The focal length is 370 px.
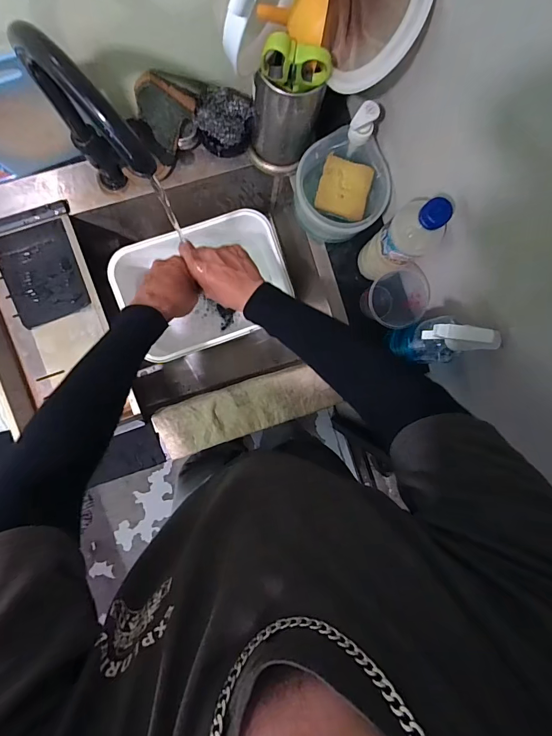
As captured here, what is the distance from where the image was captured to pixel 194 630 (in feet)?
0.730

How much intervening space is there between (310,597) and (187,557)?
0.126m

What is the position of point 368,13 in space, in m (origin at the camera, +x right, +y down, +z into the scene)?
(0.096, -0.368, 0.384)

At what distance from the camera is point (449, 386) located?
1.969 ft

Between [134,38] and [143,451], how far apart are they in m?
0.570

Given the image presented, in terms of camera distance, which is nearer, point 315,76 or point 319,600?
point 319,600

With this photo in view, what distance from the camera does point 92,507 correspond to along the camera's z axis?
1.485m

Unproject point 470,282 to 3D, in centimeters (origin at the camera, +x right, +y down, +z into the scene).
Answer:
(25.0, -11.0, 47.5)

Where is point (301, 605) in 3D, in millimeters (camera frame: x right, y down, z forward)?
(15, 143, 223)

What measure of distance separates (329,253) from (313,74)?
24.7 centimetres

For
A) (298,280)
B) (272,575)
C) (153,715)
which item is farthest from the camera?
(298,280)

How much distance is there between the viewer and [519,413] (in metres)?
0.448

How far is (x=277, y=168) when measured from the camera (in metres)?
0.612

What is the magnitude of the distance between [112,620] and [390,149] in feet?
2.062

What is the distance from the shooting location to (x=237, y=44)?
14.18 inches

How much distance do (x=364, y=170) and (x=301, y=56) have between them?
185mm

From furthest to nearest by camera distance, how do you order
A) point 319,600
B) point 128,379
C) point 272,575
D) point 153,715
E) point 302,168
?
point 302,168
point 128,379
point 272,575
point 319,600
point 153,715

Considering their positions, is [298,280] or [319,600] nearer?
[319,600]

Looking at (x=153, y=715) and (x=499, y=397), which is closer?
(x=153, y=715)

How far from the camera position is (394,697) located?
17.0cm

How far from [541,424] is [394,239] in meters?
0.276

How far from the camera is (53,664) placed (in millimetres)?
205

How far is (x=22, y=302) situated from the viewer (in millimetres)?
630
